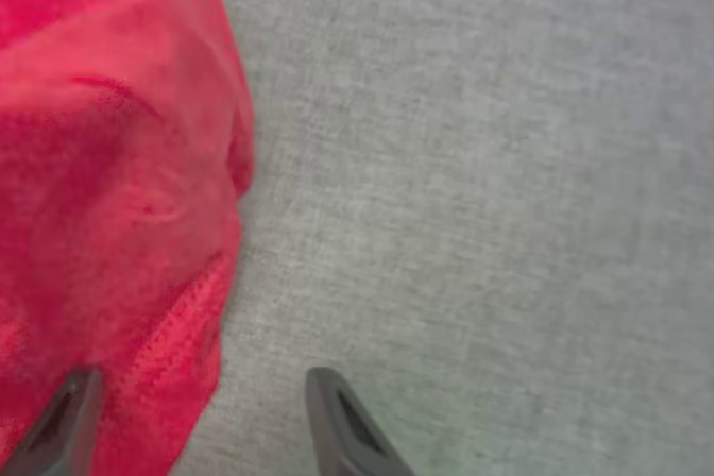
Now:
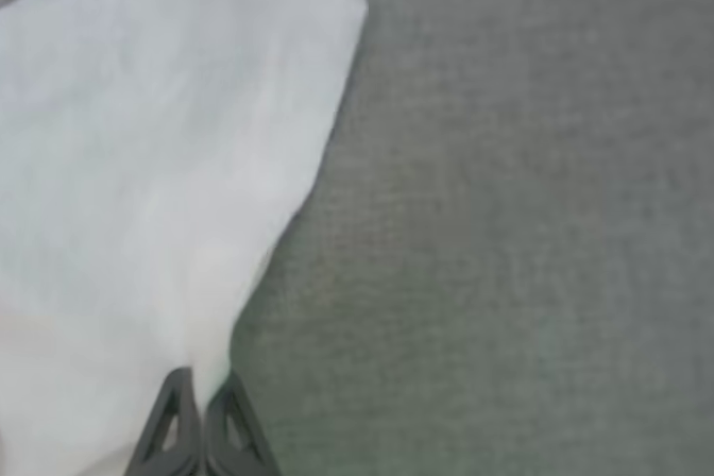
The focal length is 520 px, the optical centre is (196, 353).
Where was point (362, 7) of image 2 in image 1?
out of view
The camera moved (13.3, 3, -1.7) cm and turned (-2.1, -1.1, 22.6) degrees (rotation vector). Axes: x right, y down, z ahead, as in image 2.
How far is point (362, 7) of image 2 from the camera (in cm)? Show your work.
Match in image 1: out of view, so can't triangulate
Estimated depth ≈ 11.1 cm
